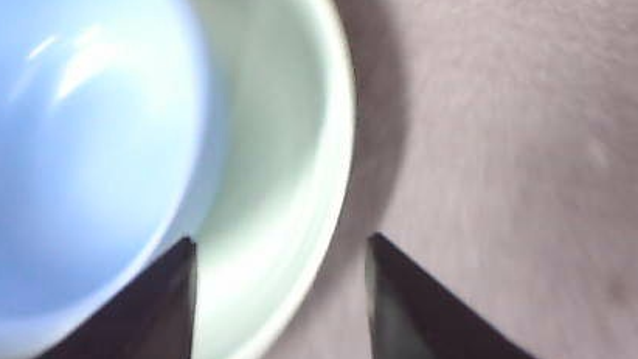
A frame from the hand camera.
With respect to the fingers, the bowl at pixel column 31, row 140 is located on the left.
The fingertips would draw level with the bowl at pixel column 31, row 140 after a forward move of 15.0 centimeters.
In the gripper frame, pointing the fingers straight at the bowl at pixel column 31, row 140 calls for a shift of 9.9 centimeters left and 4.8 centimeters down.
